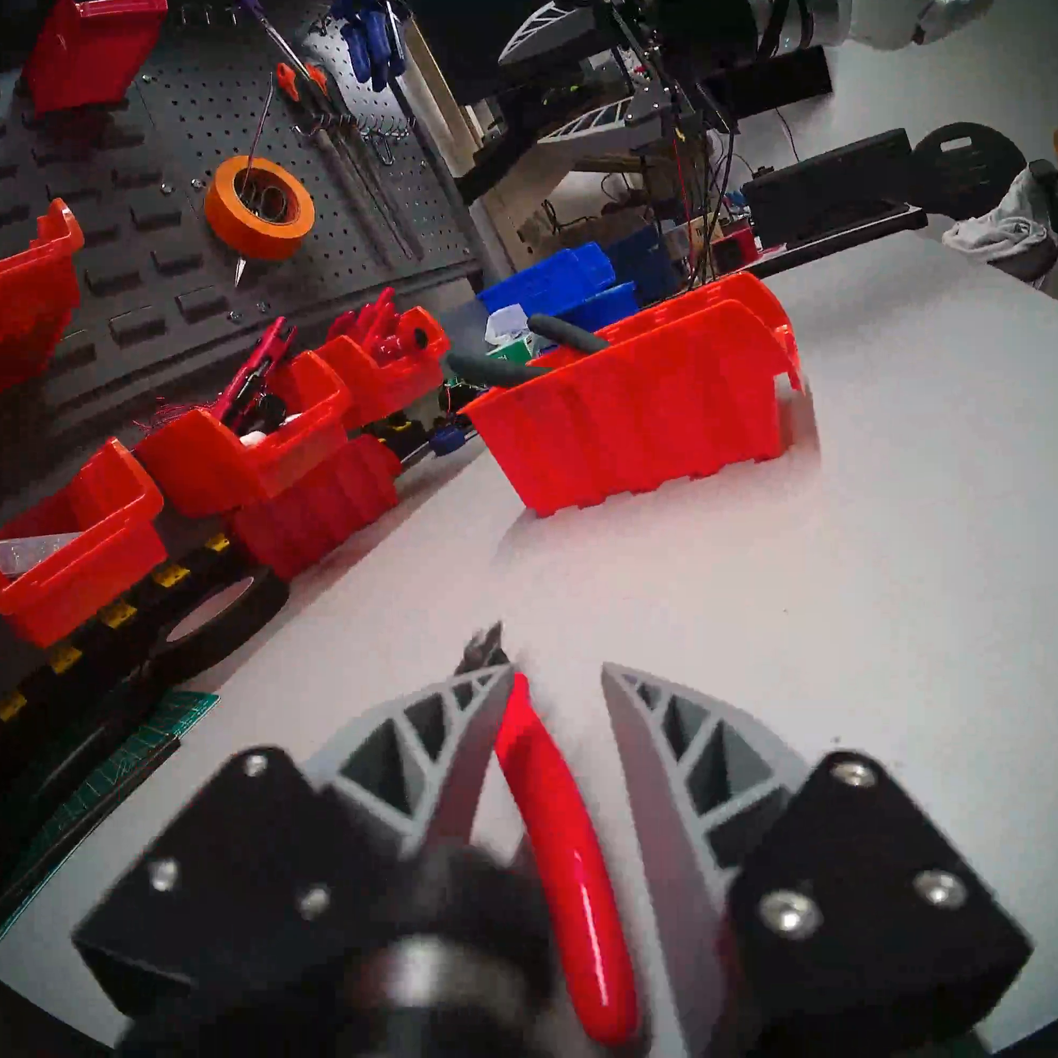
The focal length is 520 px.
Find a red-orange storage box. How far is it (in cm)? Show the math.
Position in the image: (628, 437)
Opposite edges: (504, 472), (791, 362)
Size in the image = √((791 − 504)² + (472 − 362)²) = 307 px
Actual size ≈ 15.0 cm
Distance from the camera = focal length × actual size / size in the image = 520 × 15.0 / 307 = 25.4 cm
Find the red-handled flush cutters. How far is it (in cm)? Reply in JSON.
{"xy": [563, 811], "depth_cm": 10.7}
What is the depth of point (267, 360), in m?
0.35
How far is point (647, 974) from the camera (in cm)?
8.2
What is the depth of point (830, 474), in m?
0.20
